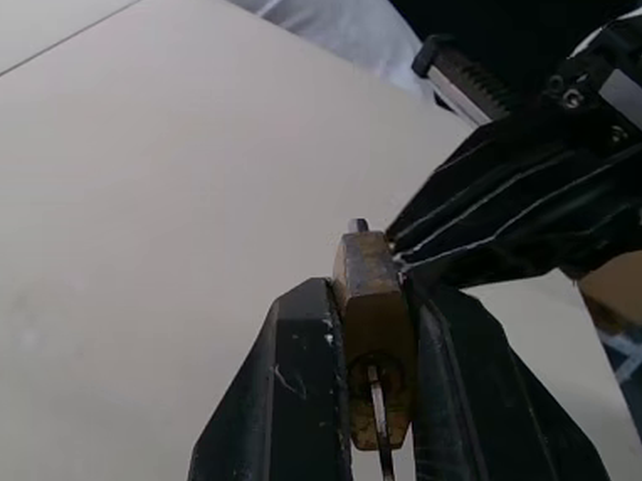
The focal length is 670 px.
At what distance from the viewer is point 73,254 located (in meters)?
0.27

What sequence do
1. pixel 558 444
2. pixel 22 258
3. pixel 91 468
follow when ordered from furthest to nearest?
pixel 22 258, pixel 91 468, pixel 558 444

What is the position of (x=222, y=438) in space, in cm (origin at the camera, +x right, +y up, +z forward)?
(-1.0, -2.0, 6.8)

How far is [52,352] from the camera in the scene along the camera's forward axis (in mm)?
223

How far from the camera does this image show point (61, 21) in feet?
1.40

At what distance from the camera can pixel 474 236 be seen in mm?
124

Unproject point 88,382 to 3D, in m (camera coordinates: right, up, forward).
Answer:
(-0.078, -0.048, 0.219)

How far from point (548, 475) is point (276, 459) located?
2.6cm

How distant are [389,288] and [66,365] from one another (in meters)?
0.16

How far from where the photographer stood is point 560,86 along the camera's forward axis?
146 millimetres

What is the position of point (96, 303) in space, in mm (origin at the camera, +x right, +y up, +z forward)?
(-85, -24, 249)

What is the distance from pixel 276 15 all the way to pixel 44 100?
465 mm

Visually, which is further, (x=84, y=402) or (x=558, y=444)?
(x=84, y=402)

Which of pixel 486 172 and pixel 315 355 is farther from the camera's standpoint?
pixel 486 172

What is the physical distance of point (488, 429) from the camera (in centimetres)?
6.5

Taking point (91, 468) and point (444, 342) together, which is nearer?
point (444, 342)

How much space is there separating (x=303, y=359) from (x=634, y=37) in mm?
112

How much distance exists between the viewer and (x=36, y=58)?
0.38m

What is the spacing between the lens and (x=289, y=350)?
7.5 cm

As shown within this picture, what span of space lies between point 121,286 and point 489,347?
21.1 cm

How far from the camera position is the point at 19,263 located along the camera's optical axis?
0.25 metres

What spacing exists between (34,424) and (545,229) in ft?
0.52

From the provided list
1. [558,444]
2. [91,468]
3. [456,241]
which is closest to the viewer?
[558,444]
